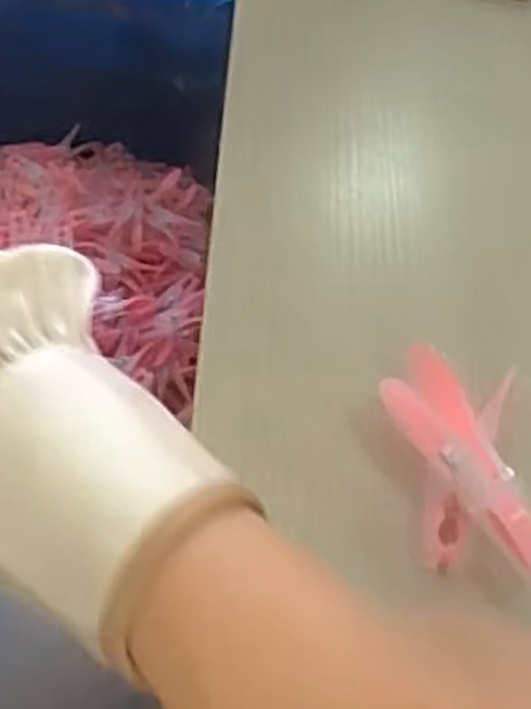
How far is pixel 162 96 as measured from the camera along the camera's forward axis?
1093mm

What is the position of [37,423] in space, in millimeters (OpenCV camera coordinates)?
(-62, 17, 272)

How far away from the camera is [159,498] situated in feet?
0.822

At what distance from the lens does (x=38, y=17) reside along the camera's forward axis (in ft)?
3.335

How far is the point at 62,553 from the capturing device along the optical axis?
25.3 cm

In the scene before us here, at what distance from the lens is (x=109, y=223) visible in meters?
0.945

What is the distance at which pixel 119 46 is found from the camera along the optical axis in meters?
1.041

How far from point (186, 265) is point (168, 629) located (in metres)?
0.713

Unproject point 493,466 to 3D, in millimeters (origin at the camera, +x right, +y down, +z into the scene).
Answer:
(73, 34, 310)

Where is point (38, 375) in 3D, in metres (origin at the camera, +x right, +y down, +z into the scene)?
(-0.065, 0.004, 0.284)

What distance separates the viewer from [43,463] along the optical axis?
263mm

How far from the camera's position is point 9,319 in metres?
0.293

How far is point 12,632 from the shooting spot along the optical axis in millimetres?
484
